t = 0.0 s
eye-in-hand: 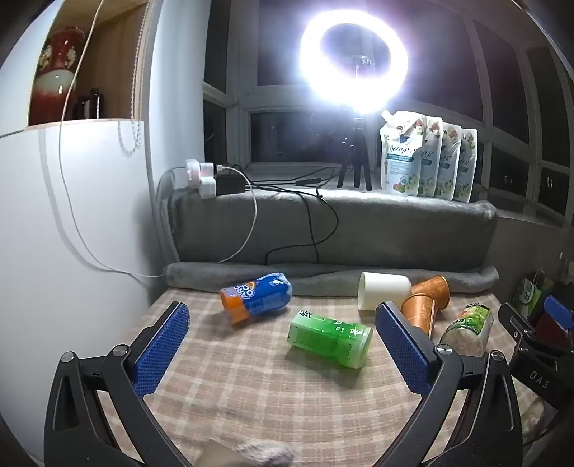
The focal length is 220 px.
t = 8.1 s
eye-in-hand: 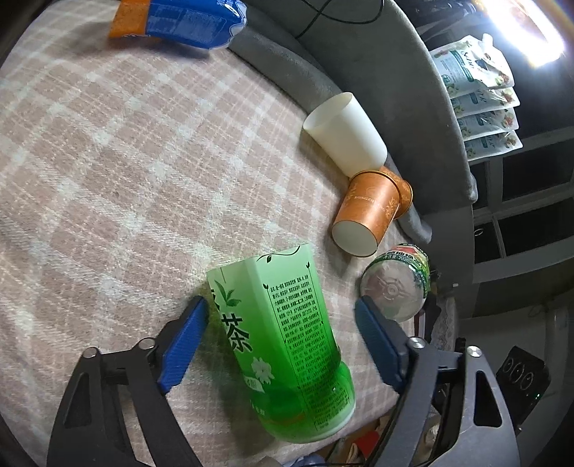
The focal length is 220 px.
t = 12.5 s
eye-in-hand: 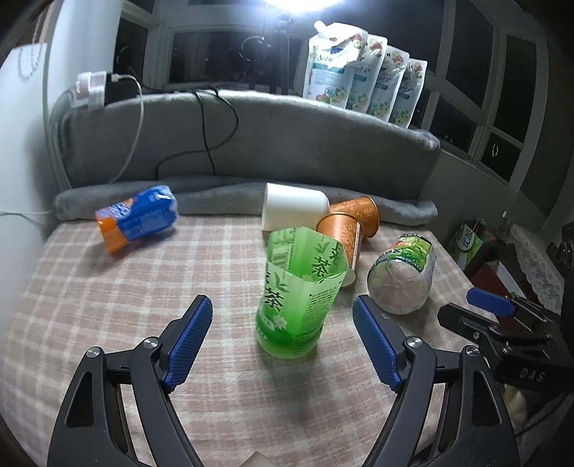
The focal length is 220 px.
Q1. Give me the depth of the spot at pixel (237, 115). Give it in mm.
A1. 300

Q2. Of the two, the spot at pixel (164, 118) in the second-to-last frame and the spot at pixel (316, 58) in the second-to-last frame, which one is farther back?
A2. spot at pixel (316, 58) in the second-to-last frame

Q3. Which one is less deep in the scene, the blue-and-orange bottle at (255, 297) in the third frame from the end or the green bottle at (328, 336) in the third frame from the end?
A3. green bottle

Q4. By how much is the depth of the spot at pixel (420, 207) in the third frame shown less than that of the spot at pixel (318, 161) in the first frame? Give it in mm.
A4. 705

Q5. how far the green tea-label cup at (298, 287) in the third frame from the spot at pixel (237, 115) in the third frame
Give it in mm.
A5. 287

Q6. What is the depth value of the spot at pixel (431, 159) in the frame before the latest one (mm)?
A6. 319

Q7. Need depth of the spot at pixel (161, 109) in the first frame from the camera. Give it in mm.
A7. 426

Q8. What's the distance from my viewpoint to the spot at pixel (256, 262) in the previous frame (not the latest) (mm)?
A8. 92

